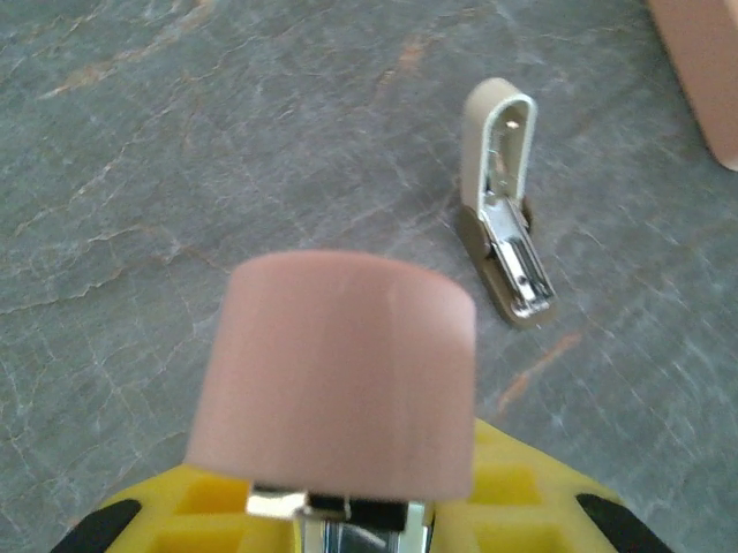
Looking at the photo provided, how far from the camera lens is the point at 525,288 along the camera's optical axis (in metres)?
0.207

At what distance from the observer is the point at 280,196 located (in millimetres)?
222

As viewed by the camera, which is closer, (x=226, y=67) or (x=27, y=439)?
(x=27, y=439)

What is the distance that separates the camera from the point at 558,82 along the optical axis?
9.66 inches

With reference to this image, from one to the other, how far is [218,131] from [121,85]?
0.055 m

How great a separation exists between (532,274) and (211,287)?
0.148 metres

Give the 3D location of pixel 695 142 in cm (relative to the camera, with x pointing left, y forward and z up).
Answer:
(-18.2, 24.5, 7.4)

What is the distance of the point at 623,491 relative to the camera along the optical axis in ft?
0.686

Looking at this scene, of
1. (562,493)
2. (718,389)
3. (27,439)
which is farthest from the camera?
(718,389)

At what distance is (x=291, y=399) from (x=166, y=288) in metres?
0.180

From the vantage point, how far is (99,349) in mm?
203

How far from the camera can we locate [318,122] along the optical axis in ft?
0.755

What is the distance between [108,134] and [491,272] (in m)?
0.198

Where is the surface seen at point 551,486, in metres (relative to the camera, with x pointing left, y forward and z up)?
(-0.027, 0.064, -0.030)

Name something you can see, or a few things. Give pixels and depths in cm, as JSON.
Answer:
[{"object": "stapler", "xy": [504, 219], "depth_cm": 20.7}]

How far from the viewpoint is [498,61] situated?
24.5 centimetres

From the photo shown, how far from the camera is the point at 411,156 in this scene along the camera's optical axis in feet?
0.758

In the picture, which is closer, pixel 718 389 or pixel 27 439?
pixel 27 439
